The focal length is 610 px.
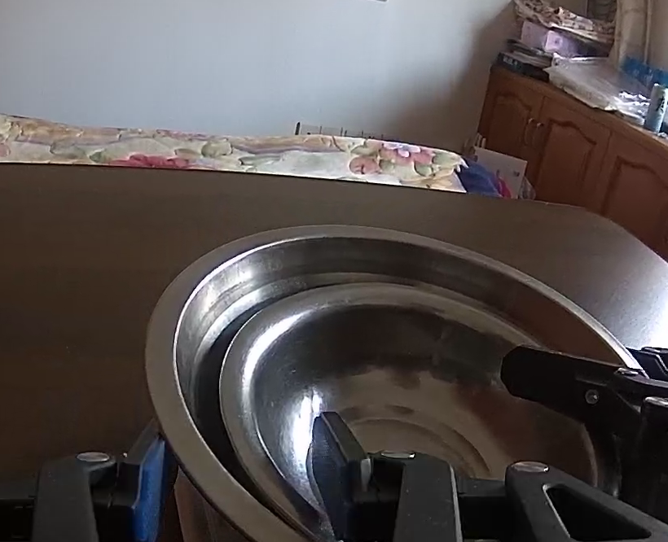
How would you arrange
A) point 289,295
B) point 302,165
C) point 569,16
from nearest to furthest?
point 289,295, point 302,165, point 569,16

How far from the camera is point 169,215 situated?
43.1 centimetres

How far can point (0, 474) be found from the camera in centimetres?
19.7

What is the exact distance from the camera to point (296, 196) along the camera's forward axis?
50.7 centimetres

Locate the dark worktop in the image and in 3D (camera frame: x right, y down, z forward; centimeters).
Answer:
(50, 277), at (-16.3, 0.3, 32.6)

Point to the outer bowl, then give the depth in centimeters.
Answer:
(200, 310), 18.6 centimeters

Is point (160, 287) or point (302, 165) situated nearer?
point (160, 287)

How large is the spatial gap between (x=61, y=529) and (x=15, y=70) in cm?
218.6

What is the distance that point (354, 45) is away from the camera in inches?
84.69

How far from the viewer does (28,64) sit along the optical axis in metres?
1.841

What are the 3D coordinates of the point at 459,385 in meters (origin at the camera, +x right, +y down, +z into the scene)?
(0.049, 0.043, 0.228)

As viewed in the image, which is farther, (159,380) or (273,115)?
(273,115)

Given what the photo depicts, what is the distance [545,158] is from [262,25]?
3.573 feet

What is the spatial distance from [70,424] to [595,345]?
21.3 cm

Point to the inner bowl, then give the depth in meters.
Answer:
(408, 375), 0.227 meters

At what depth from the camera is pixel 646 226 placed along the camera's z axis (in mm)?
1585

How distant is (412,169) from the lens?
1483 millimetres

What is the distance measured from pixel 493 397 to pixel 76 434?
0.547ft

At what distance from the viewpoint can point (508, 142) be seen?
2.246 m

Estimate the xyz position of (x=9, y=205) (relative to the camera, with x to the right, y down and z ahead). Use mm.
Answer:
(-234, -50, 397)
